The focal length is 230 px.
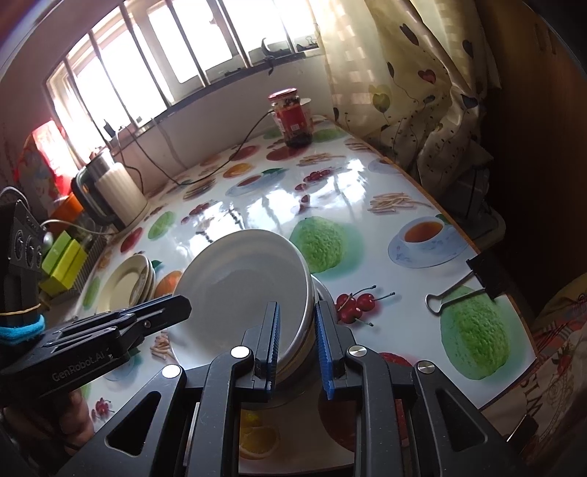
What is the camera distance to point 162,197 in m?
0.585

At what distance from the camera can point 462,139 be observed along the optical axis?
37.4 cm

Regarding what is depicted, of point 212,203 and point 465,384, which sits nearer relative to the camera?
point 465,384

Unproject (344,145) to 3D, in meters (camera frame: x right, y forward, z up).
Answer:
(0.105, 0.418, 0.211)

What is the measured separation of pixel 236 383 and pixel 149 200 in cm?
74.8

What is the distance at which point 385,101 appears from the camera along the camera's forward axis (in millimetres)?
419

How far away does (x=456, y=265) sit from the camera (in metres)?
0.186

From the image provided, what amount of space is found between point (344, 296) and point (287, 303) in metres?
0.089

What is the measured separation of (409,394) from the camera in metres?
0.061

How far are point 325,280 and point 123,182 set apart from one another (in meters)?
0.595

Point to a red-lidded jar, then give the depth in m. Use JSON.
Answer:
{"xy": [294, 117], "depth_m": 0.428}

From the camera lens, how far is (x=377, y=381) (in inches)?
2.40

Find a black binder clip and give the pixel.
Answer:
[487, 276]

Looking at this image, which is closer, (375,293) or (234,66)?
(375,293)

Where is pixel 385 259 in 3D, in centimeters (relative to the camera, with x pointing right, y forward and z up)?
(9.6, 22.2, -1.0)

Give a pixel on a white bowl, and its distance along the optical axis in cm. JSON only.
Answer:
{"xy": [242, 283], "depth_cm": 16.4}

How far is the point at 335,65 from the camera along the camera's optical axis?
17.24 inches

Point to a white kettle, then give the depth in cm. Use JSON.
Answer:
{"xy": [114, 191], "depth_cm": 44.7}

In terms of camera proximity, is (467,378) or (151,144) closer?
(467,378)

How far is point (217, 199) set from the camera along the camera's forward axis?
1.423ft

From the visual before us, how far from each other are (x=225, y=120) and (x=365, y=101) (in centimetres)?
42.0
